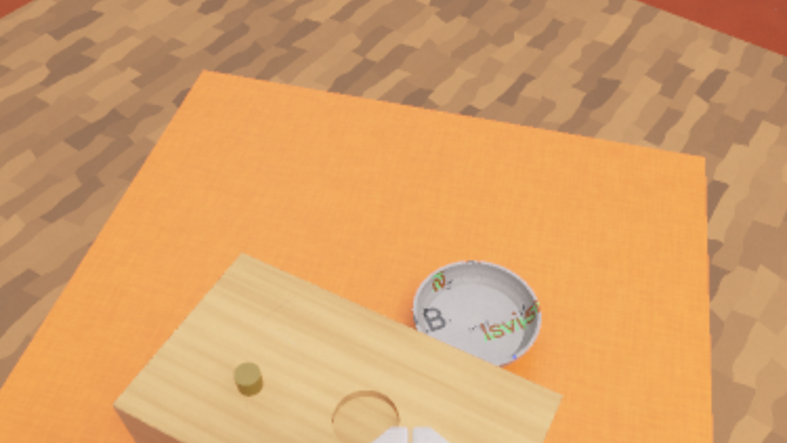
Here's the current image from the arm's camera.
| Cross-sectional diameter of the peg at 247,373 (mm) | 10 |
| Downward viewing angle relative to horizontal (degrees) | 48 |
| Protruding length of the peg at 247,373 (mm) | 9 |
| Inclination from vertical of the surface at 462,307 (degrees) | 90 |
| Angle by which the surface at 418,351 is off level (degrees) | 0 |
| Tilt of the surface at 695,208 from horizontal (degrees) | 0 |
